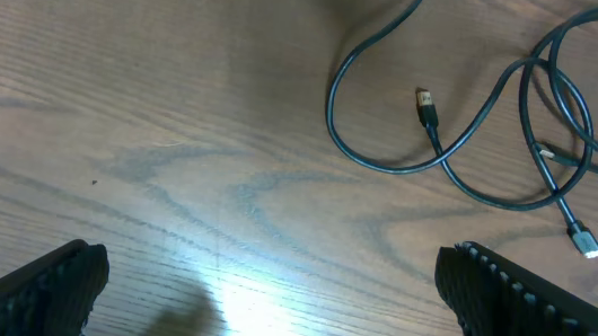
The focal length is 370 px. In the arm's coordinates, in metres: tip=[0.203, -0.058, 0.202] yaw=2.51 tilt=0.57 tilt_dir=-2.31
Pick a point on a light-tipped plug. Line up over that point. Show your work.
Light-tipped plug: pixel (582, 237)
Where the gripper would land: (257, 203)
Gap right in the picture: about 0.281 m
Gap up in the picture: about -0.029 m
Picture right, in the arm's axes = (cos(yaw), sin(yaw)) = (cos(2.51), sin(2.51)) = (-0.807, 0.590)
Picture up, in the arm's axes = (-sin(yaw), cos(yaw)) = (-0.590, -0.807)
Move = gap right * picture right + gap up * picture up = 0.281 * (-0.807, 0.590) + (-0.029) * (-0.590, -0.807) = (-0.210, 0.189) m
Target = tip + move = (0.203, -0.058) + (-0.210, 0.189) = (-0.007, 0.131) m
Distance to move = sqrt((-0.210)^2 + 0.189^2) = 0.283 m
Already lined up (within 0.02 m)? 0.283 >= 0.02, so no
